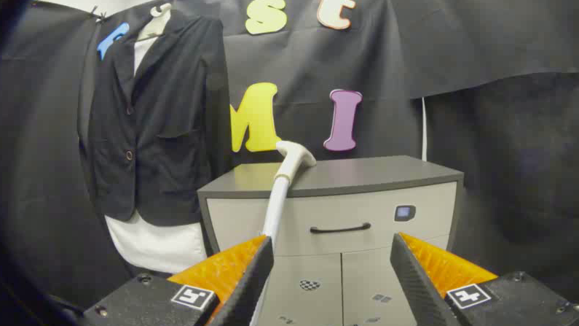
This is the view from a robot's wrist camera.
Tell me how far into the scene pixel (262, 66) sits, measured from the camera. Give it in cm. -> It's roughly 116.2 cm from the lens.
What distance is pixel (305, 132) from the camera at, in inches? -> The depth is 47.0 in.
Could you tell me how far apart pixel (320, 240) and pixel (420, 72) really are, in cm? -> I get 101.4 cm.
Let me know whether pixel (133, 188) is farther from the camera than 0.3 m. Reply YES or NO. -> YES
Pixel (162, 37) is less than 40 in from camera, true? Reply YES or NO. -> YES
